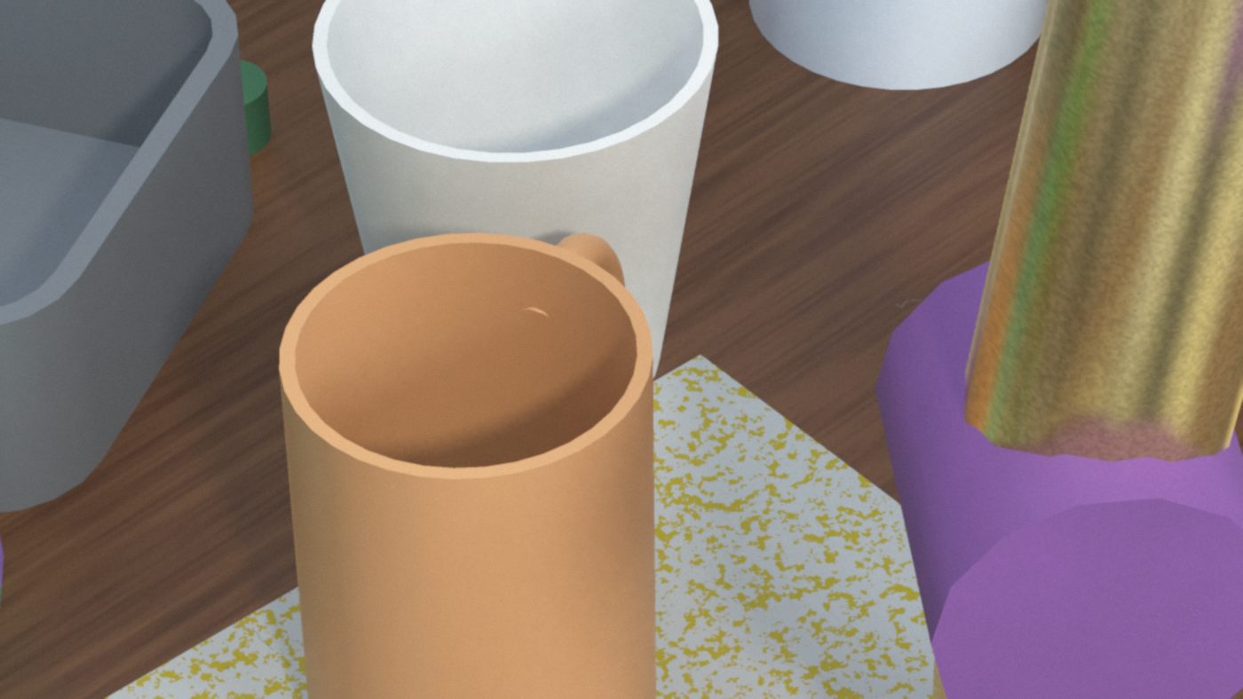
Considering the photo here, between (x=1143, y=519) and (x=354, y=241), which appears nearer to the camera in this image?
(x=1143, y=519)

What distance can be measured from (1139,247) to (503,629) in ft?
0.602

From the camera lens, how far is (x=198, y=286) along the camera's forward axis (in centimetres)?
97.6

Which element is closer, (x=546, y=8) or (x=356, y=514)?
(x=356, y=514)

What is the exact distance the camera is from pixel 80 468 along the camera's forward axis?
3.062 feet

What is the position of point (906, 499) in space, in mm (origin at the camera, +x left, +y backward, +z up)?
(-50, -745, -27)

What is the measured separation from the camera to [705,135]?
1.027 m

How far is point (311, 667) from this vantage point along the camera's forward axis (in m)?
0.854

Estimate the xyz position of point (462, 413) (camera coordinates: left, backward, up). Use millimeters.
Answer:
(33, -870, -13)

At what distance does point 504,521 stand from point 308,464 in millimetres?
41

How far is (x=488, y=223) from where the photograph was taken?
0.889 meters

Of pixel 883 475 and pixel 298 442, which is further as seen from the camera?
pixel 883 475

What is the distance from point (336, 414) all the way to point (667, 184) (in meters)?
0.098

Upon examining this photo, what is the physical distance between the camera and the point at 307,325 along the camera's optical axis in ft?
2.704

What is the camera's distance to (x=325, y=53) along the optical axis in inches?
35.56

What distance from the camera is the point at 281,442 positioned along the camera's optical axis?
0.945m

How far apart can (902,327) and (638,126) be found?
137 mm
